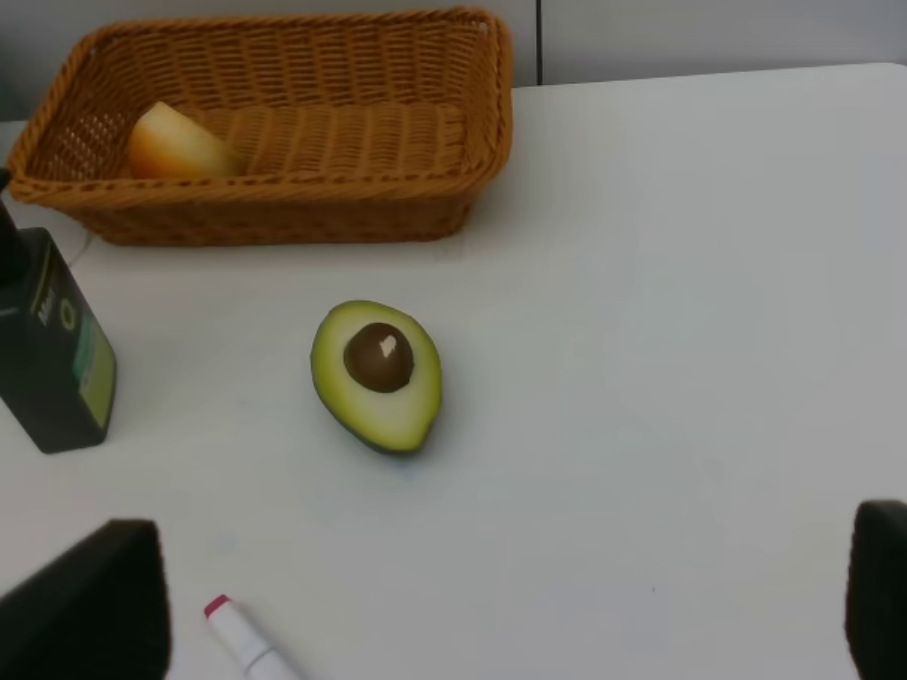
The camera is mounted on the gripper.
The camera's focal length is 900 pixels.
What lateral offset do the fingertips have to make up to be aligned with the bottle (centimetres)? left by 19.9 cm
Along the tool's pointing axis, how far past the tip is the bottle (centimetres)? about 28.9 cm
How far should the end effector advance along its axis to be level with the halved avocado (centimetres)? about 30.1 cm
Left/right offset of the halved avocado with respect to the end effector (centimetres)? left by 5.2 cm
